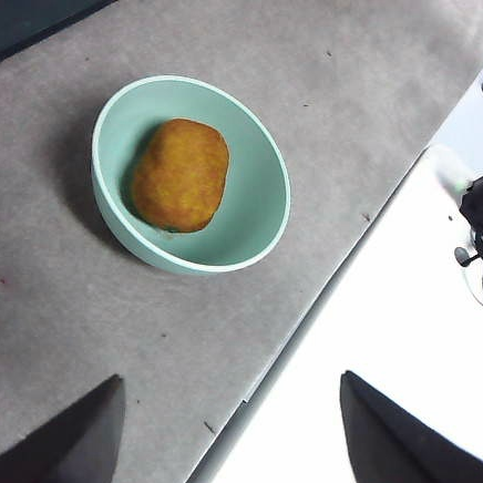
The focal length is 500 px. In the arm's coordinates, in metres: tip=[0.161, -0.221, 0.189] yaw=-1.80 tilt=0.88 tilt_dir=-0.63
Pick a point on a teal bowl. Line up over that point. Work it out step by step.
Teal bowl: at (259, 194)
Going straight down, the gripper lands at: (99, 448)
Error right in the picture ≈ 0.077 m
Error up in the picture ≈ 0.153 m
Picture right, in the arm's axes = (cos(yaw), sin(yaw)) = (cos(-1.80), sin(-1.80)) = (-0.227, -0.974)
Picture up, in the arm's axes = (-sin(yaw), cos(yaw)) = (0.974, -0.227)
Move = error right * picture right + error up * picture up = 0.077 * (-0.227, -0.974) + 0.153 * (0.974, -0.227) = (0.132, -0.110) m
New position = tip + move = (0.161, -0.221) + (0.132, -0.110) = (0.293, -0.331) m
Length of the move = sqrt(0.132^2 + (-0.110)^2) = 0.172 m
Lined up already (within 0.02 m)? 0.172 >= 0.02, so no
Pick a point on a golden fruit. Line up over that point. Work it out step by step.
Golden fruit: at (183, 173)
Going straight down, the gripper lands at: (99, 448)
Error right in the picture ≈ 0.021 m
Error up in the picture ≈ 0.144 m
Picture right, in the arm's axes = (cos(yaw), sin(yaw)) = (cos(-1.80), sin(-1.80)) = (-0.227, -0.974)
Picture up, in the arm's axes = (-sin(yaw), cos(yaw)) = (0.974, -0.227)
Move = error right * picture right + error up * picture up = 0.021 * (-0.227, -0.974) + 0.144 * (0.974, -0.227) = (0.135, -0.053) m
New position = tip + move = (0.161, -0.221) + (0.135, -0.053) = (0.296, -0.274) m
Length of the move = sqrt(0.135^2 + (-0.053)^2) = 0.145 m
Lined up already (within 0.02 m)? 0.145 >= 0.02, so no
